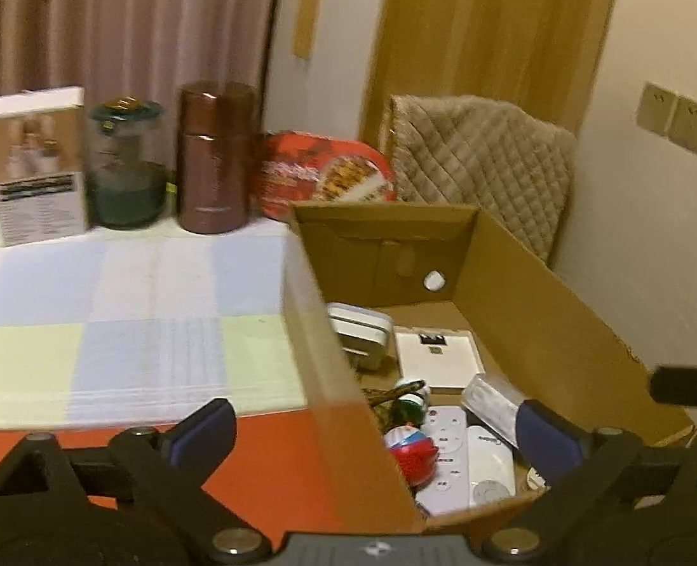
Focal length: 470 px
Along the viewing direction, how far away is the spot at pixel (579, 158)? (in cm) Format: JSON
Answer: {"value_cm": 93.7}
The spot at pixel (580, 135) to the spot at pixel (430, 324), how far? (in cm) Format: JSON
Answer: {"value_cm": 68.5}
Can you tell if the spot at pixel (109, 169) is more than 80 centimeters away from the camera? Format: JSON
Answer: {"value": false}
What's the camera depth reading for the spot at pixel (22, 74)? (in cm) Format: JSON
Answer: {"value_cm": 106.8}
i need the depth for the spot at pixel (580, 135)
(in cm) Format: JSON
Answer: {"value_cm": 92.6}
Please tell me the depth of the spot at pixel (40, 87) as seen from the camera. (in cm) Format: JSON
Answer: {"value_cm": 113.9}
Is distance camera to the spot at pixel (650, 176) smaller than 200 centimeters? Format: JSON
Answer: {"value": true}
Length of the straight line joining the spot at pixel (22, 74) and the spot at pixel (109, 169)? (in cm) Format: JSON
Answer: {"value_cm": 96.0}
